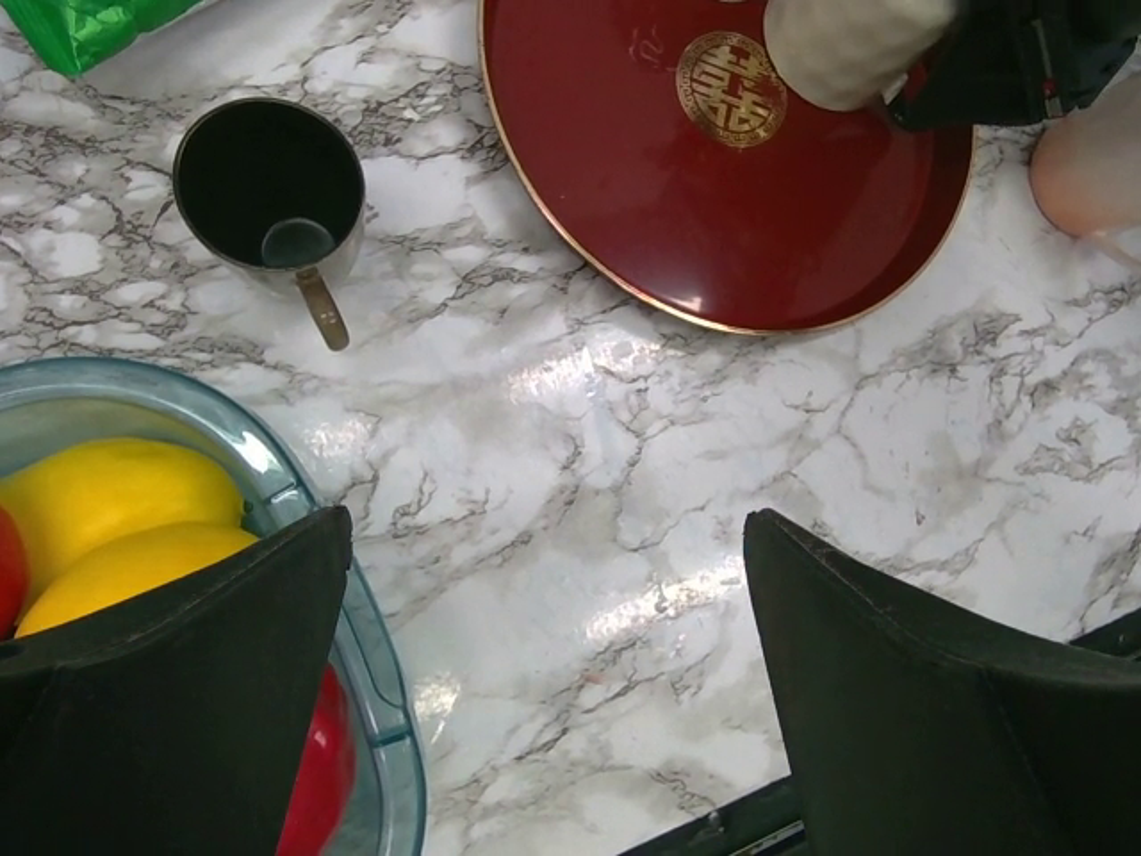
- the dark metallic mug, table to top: 8.5 cm
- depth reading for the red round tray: 39.0 cm
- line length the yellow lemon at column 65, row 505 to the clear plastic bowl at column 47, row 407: 4.0 cm
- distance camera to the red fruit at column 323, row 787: 25.6 cm
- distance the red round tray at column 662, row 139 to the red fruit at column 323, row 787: 35.5 cm
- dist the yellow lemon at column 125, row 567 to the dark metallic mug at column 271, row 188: 17.2 cm
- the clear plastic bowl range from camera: 24.1 cm
